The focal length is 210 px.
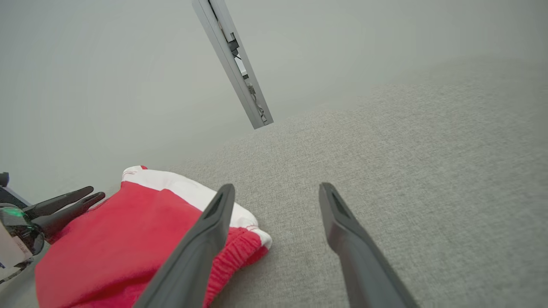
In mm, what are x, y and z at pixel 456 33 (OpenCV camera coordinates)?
(466, -350, 511)

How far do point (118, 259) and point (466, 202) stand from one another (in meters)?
0.264

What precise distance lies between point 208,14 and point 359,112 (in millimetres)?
461

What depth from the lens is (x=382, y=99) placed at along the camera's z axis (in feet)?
0.906

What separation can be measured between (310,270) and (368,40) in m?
0.604

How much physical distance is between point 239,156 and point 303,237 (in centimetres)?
16.6

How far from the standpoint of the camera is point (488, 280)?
96mm

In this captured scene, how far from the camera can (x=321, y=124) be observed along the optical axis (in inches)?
10.88

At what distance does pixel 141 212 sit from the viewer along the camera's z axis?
0.790 feet

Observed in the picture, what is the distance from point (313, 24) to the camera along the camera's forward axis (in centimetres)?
51.1

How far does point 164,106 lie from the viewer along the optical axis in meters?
0.611

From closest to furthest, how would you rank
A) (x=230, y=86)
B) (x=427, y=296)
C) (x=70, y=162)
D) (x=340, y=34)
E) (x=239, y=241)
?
1. (x=427, y=296)
2. (x=239, y=241)
3. (x=340, y=34)
4. (x=230, y=86)
5. (x=70, y=162)

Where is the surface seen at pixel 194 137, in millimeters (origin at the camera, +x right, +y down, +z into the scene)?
(-251, -107, 670)

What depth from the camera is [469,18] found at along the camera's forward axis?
0.490 m

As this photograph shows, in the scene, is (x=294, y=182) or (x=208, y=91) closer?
(x=294, y=182)

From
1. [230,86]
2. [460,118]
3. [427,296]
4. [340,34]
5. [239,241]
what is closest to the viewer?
[427,296]

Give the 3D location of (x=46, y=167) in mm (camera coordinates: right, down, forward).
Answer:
(-781, -12, 696)

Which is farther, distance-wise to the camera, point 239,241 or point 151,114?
point 151,114

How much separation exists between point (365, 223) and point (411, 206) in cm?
3.2

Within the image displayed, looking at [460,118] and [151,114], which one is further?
[151,114]

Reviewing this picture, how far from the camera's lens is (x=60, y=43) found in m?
0.503

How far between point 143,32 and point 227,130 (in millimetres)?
318

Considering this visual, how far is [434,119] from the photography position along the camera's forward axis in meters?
0.202
